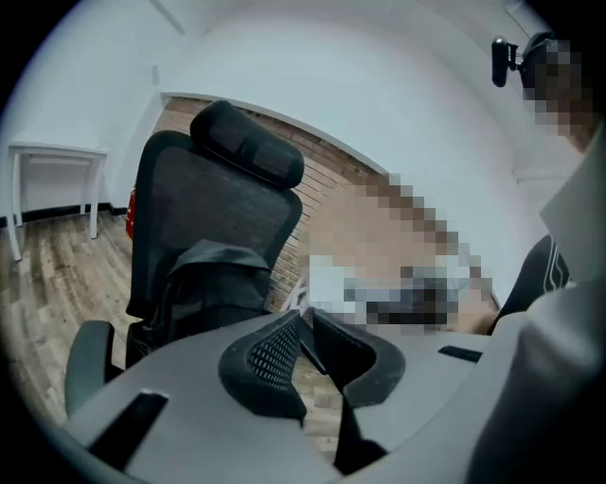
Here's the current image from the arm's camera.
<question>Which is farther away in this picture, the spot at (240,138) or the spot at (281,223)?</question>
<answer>spot at (281,223)</answer>
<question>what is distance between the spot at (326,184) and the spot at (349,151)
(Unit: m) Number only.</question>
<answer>0.254</answer>
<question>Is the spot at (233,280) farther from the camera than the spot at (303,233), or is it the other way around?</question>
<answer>spot at (303,233)</answer>
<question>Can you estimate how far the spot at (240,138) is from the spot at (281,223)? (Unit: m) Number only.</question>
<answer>0.299</answer>
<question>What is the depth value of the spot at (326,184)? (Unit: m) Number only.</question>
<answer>0.891</answer>
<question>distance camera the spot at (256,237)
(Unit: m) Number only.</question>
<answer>0.459</answer>
